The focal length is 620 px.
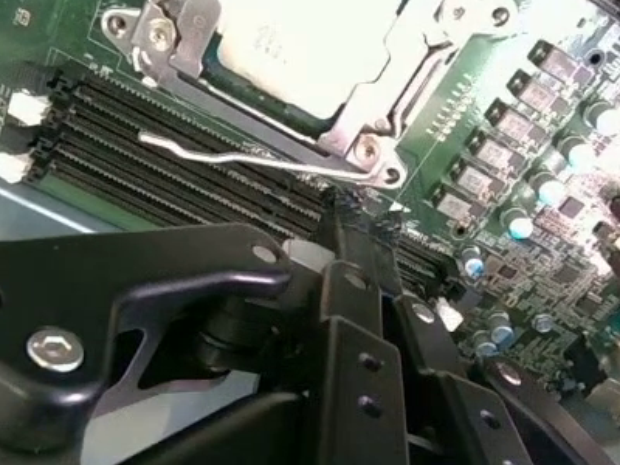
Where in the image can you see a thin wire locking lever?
(258, 161)

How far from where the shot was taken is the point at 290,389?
3.50 inches

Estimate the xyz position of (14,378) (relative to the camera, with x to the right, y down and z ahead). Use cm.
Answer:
(-3.2, 1.6, 6.5)

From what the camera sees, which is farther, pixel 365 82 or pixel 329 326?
pixel 365 82

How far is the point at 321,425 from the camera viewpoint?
7.4 cm

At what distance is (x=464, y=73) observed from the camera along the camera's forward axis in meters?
0.186

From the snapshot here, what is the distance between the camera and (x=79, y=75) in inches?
7.22

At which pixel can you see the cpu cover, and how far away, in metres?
(171, 0), 0.174 metres

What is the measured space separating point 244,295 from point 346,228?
49mm

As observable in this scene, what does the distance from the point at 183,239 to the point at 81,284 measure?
0.024 metres

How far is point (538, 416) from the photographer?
0.105 m

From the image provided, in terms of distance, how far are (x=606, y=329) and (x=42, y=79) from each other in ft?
0.686

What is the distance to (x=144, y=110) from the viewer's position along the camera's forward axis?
19.0 centimetres

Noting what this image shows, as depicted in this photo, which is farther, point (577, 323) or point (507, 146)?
point (577, 323)

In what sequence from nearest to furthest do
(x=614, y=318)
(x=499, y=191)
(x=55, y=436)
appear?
(x=55, y=436)
(x=499, y=191)
(x=614, y=318)

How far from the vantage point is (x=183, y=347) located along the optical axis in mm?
107

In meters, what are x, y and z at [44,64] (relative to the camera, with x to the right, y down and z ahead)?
(-0.080, -0.050, 0.187)

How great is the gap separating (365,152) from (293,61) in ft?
0.117

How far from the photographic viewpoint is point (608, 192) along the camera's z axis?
0.204m
